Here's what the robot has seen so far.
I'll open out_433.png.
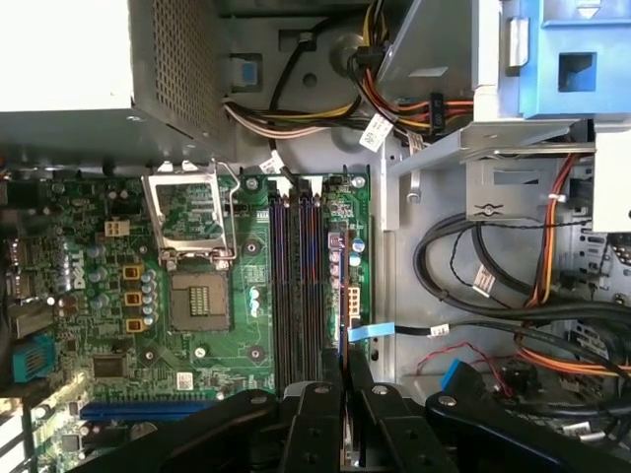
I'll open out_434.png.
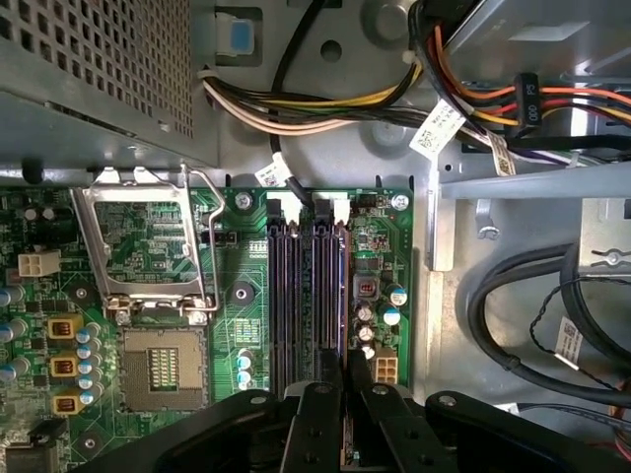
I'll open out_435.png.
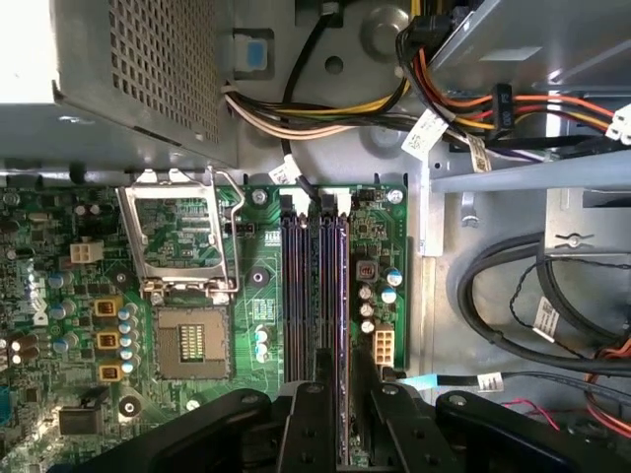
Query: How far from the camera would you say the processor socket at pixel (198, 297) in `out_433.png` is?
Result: The processor socket at pixel (198, 297) in `out_433.png` sits about 27 centimeters away.
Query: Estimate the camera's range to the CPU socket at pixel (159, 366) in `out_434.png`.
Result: Around 18 centimeters.
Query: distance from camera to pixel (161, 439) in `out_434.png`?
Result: It's roughly 8 centimeters from the lens.
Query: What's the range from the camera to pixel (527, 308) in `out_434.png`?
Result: That's 20 centimeters.
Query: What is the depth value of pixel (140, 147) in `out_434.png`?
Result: Pixel (140, 147) in `out_434.png` sits about 11 centimeters away.
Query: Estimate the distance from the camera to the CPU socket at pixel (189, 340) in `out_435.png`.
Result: Maybe 21 centimeters.
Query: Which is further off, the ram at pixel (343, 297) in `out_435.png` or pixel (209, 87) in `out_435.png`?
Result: The ram at pixel (343, 297) in `out_435.png` is the more distant one.
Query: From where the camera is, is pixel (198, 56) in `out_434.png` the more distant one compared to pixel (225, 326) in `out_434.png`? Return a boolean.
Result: False
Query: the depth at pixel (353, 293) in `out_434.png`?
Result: Approximately 18 centimeters.
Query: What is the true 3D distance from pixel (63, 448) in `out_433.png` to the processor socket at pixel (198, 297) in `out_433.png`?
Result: Close to 15 centimeters.
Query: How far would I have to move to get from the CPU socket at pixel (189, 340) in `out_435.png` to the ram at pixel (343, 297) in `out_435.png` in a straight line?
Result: ~9 centimeters
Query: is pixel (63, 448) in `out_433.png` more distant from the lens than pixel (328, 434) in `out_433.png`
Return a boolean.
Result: True
